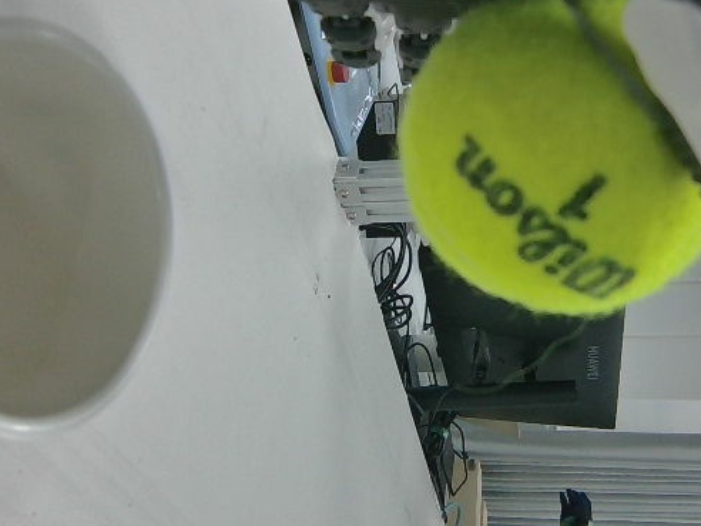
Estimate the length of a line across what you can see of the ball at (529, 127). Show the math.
Actual size ≈ 5.7 cm
Edge pixels: (481, 6), (604, 314)
Apparent size = sqrt((604 - 481)^2 + (314 - 6)^2) = 332 px
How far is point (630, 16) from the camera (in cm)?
8.5
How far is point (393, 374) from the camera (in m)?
0.905
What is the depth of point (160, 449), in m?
0.358
